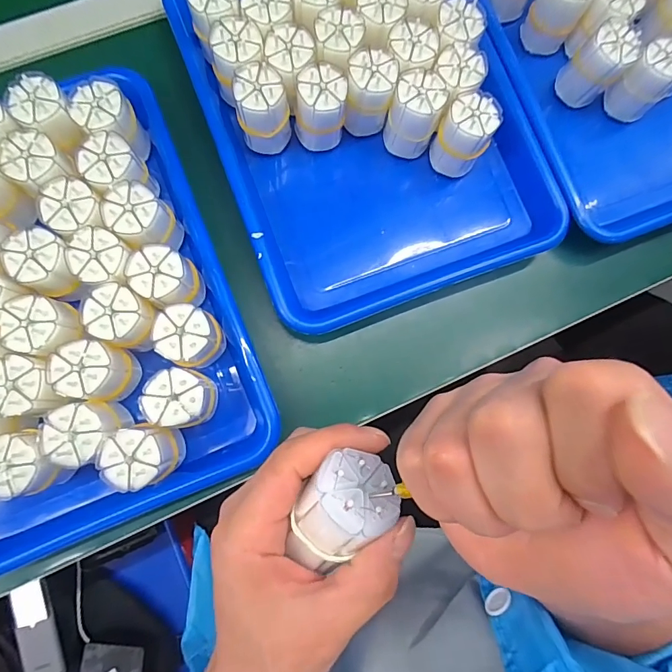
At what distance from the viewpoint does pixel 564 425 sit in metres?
0.116

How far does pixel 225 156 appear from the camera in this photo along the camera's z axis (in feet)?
1.108

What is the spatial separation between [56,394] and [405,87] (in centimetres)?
32.0

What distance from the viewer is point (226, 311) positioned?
32.4cm

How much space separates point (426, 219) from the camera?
0.373 m

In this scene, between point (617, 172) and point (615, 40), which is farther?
point (617, 172)

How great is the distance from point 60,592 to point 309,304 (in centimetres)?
56.0

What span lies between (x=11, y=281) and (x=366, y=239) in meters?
0.258

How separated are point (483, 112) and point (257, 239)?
0.191 meters

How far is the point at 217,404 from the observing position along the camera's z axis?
0.334m

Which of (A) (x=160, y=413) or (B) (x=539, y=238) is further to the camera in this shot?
(B) (x=539, y=238)

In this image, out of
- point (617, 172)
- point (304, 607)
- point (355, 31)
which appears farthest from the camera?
point (617, 172)

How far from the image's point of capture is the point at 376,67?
0.320 metres

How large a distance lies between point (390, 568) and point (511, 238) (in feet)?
0.927

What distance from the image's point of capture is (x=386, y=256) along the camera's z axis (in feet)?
1.187

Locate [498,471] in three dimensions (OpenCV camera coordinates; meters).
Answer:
(0.047, 0.039, 0.124)

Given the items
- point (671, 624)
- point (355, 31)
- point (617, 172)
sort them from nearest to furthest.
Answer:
point (671, 624) < point (355, 31) < point (617, 172)

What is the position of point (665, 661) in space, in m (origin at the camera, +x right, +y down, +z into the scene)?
(0.187, 0.185, 0.246)

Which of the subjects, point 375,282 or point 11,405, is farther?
point 375,282

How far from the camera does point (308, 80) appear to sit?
31.6cm

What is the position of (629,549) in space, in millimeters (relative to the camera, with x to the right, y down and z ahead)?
(84, 61, 124)

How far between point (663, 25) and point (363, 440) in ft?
1.469

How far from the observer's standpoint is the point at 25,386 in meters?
0.273
